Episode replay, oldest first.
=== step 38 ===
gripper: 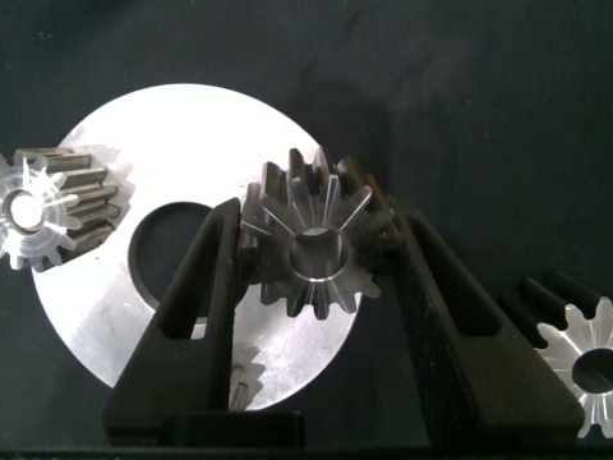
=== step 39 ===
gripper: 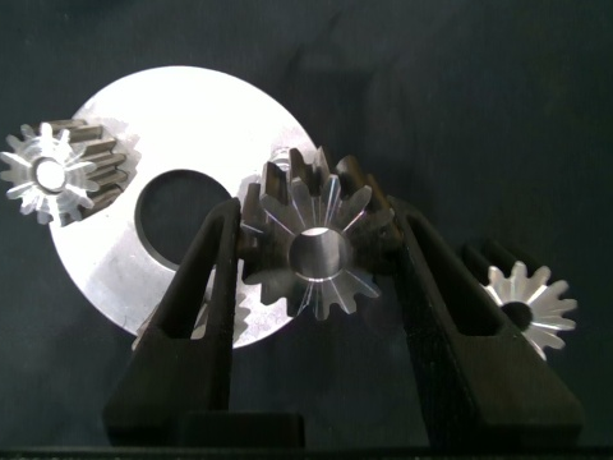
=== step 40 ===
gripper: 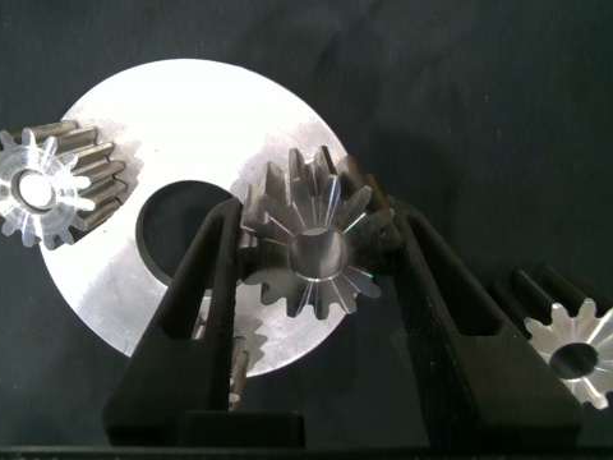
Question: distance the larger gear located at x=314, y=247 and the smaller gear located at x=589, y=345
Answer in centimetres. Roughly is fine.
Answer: 12 centimeters

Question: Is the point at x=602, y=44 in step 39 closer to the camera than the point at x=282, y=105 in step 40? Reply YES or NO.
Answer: NO

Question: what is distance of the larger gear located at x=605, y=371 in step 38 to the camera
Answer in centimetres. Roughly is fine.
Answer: 14 centimeters

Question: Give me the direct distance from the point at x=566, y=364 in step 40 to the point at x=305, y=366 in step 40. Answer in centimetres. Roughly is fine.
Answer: 10 centimeters

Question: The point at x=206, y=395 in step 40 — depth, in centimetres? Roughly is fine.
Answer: 7 centimeters

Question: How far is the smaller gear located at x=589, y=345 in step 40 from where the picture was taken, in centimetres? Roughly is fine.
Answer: 15 centimeters

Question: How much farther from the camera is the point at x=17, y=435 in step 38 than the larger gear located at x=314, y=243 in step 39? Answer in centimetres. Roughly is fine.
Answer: 9 centimeters

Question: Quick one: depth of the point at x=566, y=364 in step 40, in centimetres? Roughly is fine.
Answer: 16 centimeters

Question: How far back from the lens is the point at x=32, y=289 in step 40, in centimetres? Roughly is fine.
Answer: 18 centimeters

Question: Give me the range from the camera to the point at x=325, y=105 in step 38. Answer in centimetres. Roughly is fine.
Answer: 16 centimeters

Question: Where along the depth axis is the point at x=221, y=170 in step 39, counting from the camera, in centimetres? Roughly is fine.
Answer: 18 centimeters

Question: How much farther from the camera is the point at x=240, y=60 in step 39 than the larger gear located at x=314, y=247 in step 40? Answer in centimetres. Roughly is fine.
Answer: 7 centimeters

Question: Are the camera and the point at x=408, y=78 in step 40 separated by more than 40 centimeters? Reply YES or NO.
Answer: NO

